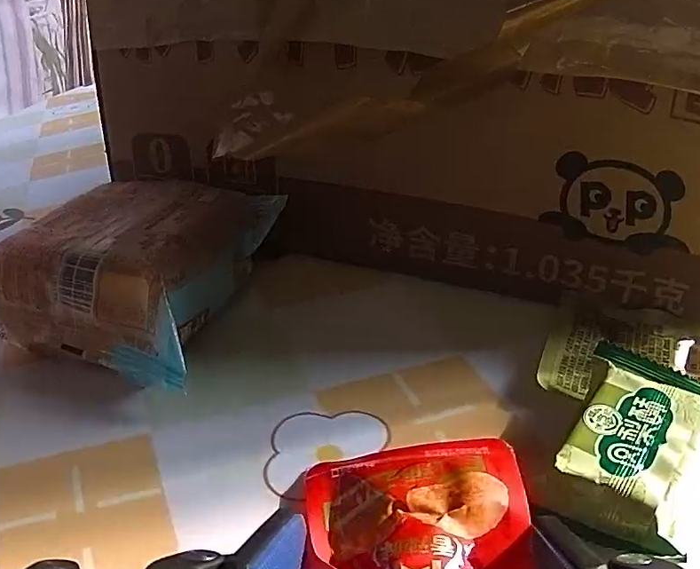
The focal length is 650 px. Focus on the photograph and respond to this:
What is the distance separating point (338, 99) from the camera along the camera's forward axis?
0.788ft

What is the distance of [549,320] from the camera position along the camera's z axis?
0.247m

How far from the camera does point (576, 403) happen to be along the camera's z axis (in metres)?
0.206

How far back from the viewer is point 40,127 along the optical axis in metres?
0.531

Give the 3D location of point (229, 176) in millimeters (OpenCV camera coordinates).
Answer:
(-53, -48, 289)

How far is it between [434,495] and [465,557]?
0.016m

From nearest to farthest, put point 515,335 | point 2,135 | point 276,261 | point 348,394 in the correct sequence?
1. point 348,394
2. point 515,335
3. point 276,261
4. point 2,135

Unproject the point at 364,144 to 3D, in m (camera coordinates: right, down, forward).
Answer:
(0.005, -0.054, 0.253)

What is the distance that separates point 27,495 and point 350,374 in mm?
115

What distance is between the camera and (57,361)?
23.7 cm

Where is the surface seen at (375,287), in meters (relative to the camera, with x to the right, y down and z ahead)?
(0.011, 0.001, 0.273)

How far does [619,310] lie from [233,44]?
185 mm

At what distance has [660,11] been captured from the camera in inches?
7.23

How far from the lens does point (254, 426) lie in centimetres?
20.4

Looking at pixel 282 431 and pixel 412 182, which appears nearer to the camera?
pixel 282 431

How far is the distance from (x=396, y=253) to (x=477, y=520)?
0.165 m

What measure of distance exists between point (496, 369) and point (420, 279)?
65mm

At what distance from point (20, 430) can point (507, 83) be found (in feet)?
0.674

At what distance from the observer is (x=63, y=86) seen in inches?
27.75

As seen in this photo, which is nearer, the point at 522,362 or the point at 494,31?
the point at 494,31

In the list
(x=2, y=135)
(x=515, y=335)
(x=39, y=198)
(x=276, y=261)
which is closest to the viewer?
(x=515, y=335)

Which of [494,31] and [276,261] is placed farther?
[276,261]

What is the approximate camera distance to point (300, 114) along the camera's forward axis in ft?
0.721
